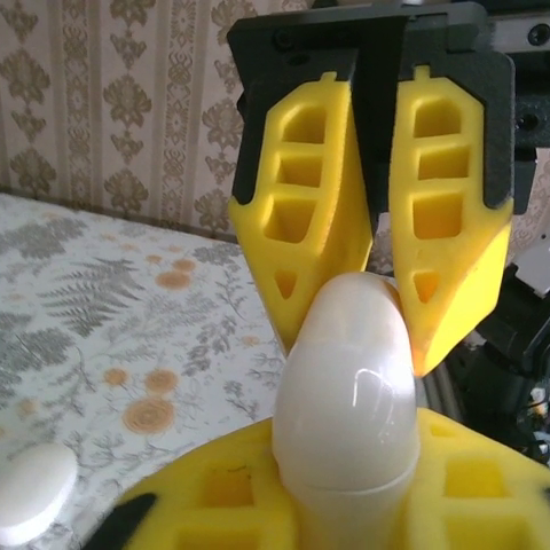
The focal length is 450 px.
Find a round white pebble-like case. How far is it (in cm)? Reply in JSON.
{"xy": [23, 493], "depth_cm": 26.7}
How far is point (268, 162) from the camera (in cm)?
10.3
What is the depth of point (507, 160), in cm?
9.2
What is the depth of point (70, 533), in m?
0.28
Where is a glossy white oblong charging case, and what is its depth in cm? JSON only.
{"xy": [345, 390], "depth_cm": 6.3}
